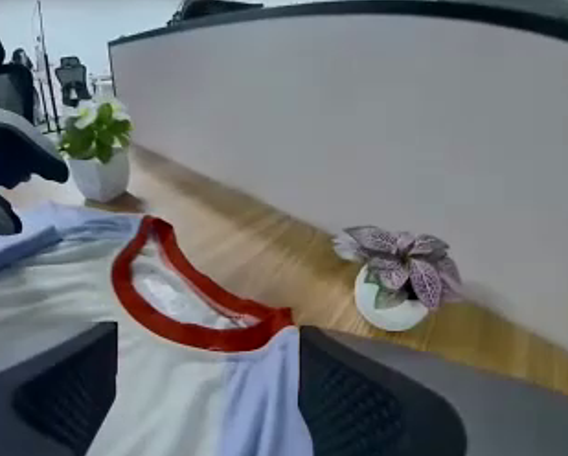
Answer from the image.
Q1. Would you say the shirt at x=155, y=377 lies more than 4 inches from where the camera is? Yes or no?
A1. yes

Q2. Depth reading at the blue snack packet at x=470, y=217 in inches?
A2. not in view

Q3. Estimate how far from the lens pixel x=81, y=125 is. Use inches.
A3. roughly 10.1 inches

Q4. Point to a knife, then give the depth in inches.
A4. knife not visible

